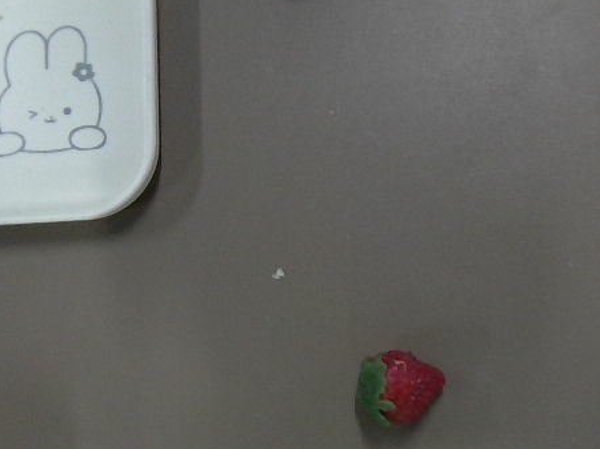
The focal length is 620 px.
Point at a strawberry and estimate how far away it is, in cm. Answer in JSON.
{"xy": [402, 391], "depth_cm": 24.9}
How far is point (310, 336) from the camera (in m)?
0.28
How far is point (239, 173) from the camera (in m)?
0.29
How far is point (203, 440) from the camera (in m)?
0.28
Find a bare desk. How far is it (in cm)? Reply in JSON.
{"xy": [594, 209], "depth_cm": 27.9}
